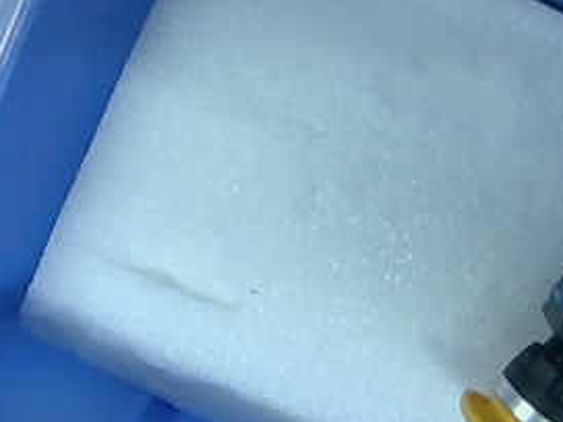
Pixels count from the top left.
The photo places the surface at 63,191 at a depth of 12.2 inches.
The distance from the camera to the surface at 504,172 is 11.3 inches.
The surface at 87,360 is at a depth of 12.6 inches.
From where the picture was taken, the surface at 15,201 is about 11.6 inches away.
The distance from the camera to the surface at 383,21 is 11.1 inches.
